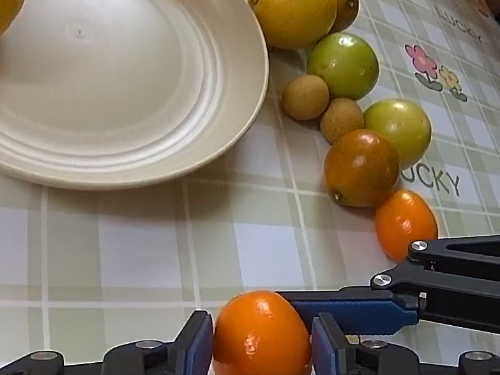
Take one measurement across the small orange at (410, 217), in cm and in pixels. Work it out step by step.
True size: about 3.4 cm
Endpoints: (378, 239), (428, 206)
Size in the image = sqrt((428 - 378)^2 + (239 - 206)^2) = 60 px
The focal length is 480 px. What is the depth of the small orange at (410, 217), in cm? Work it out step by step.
Depth = focal length * true size / size in the image = 480 * 3.4 / 60 = 27.2 cm
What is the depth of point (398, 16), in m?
0.428
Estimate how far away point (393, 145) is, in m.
0.273
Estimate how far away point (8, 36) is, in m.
0.195
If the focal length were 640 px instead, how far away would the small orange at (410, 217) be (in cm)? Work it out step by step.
Depth = focal length * true size / size in the image = 640 * 3.4 / 60 = 36.3 cm
